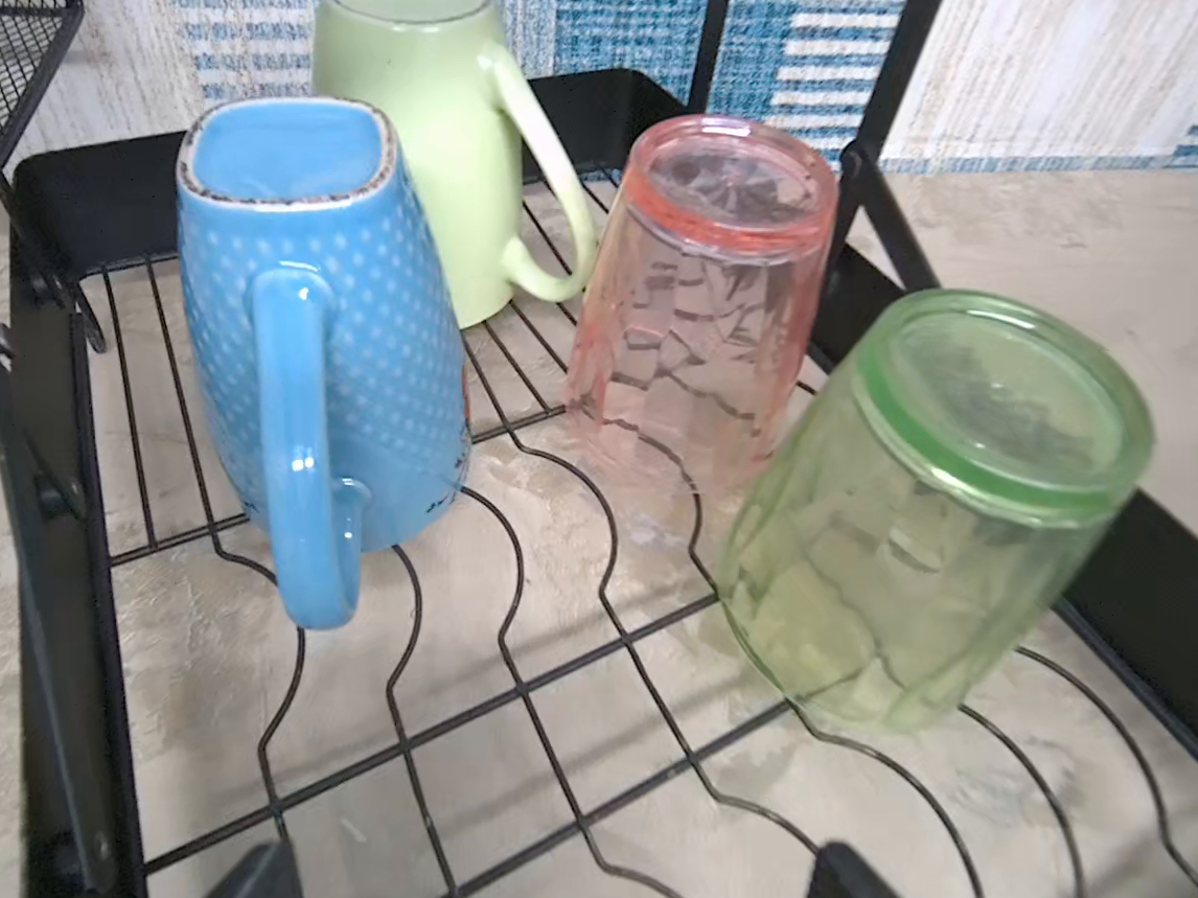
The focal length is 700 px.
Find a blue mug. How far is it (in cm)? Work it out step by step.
Pixel: (327, 347)
Edge pixels: (202, 383), (455, 324)
Size in the image = √((455 - 202)² + (383 - 324)²) = 260 px
True size ≈ 6.4 cm
Depth = focal length × true size / size in the image = 700 × 6.4 / 260 = 17.2 cm
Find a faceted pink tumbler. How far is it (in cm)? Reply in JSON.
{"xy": [710, 263], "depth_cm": 18.9}
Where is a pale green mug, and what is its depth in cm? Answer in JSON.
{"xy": [411, 50], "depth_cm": 21.7}
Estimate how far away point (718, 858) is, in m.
0.195
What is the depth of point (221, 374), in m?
0.169
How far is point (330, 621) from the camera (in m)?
0.164
